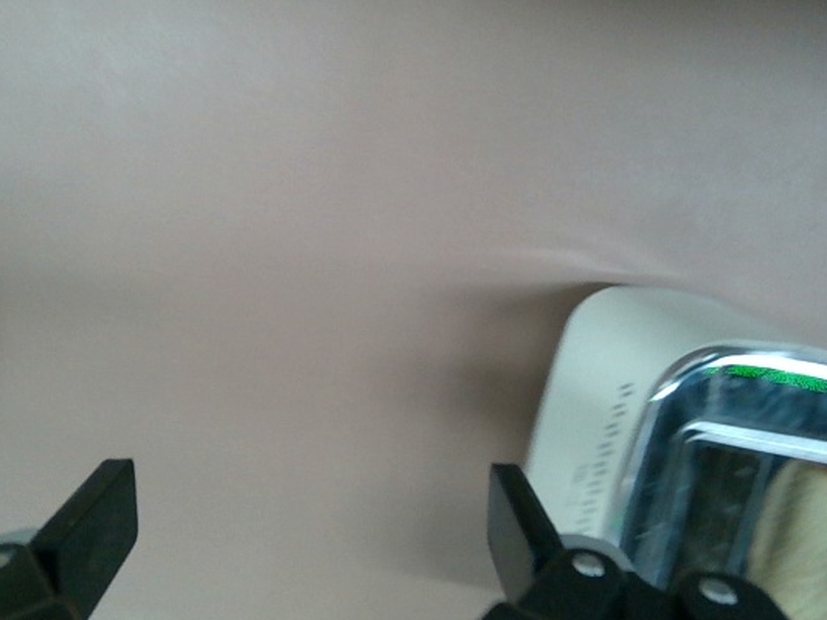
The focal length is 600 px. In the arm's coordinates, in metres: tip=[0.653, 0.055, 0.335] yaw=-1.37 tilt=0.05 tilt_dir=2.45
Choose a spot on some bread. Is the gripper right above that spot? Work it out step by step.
Bread: at (807, 566)
Where the gripper would land: (356, 269)
Offset right in the image: about 0.259 m
Offset up in the image: about -0.145 m
Image right, in the arm's axes = (cos(yaw), sin(yaw)) = (cos(-1.37), sin(-1.37)) = (0.199, -0.980)
Image up, in the arm's axes = (-sin(yaw), cos(yaw)) = (0.980, 0.199)
Move = offset right * image right + offset up * image up = 0.259 * (0.199, -0.980) + (-0.145) * (0.980, 0.199) = (-0.091, -0.283) m
Goal = tip + move = (0.653, 0.055) + (-0.091, -0.283) = (0.562, -0.228) m
Length of the move = sqrt((-0.091)^2 + (-0.283)^2) = 0.297 m
Lined up (within 0.02 m)? 0.297 >= 0.02, so no
